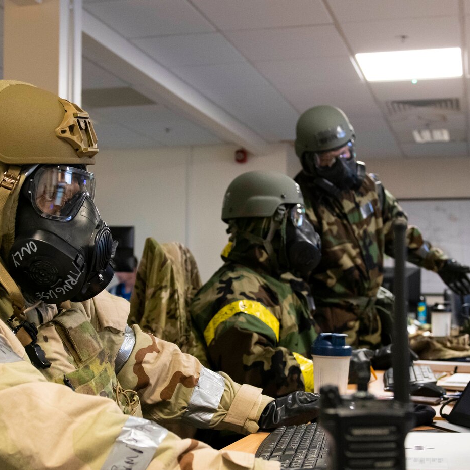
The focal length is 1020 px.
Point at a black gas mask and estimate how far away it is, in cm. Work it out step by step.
Pixel: (60, 237)
Endpoints: (52, 166), (67, 300)
Apparent size = √((67 − 52)² + (300 − 166)²) = 135 px
Actual size ≈ 19.1 cm
Distance from the camera = focal length × actual size / apparent size = 1020 × 19.1 / 135 = 144.3 cm
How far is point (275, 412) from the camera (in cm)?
164.6
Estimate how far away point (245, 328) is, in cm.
216.9
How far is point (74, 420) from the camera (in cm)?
115.2
